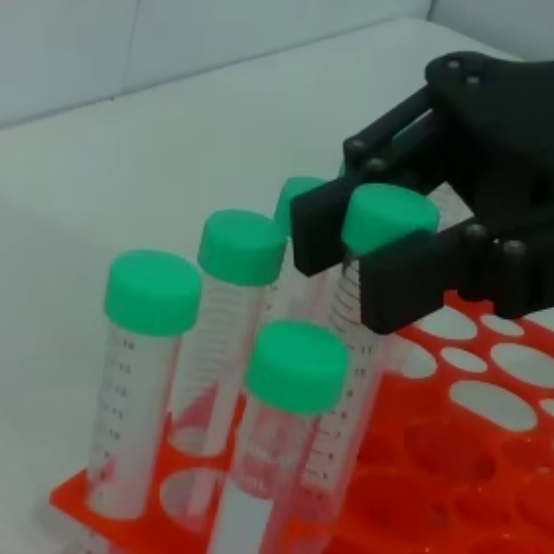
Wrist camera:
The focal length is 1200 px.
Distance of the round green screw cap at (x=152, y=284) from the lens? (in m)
0.247

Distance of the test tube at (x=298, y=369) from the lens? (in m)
0.239

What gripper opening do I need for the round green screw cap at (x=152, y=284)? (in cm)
2.0

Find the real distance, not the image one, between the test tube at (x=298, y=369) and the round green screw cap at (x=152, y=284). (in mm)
36

